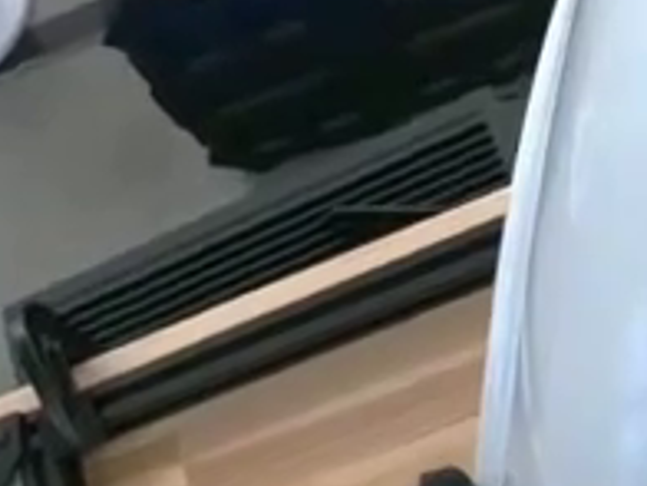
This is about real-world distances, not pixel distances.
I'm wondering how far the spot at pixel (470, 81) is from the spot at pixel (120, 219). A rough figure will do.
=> 55 cm
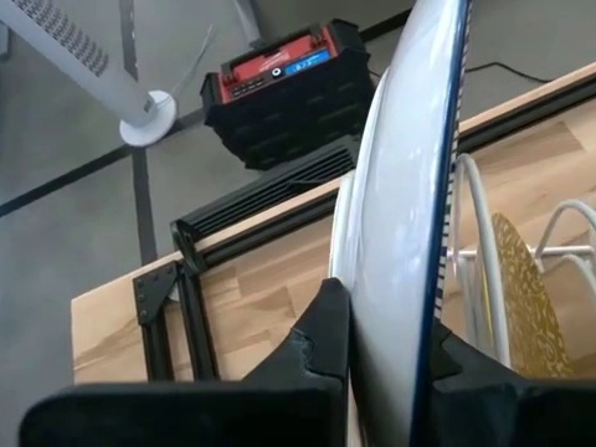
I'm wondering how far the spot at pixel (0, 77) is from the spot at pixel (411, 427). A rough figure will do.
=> 308 cm
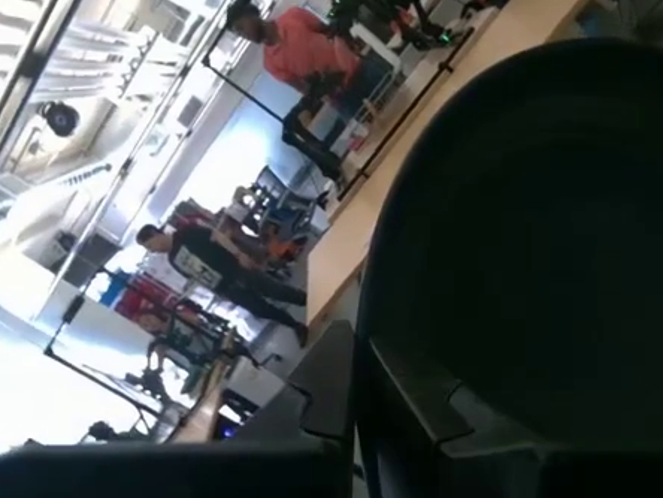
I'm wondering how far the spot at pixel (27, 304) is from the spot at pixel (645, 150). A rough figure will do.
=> 442 cm
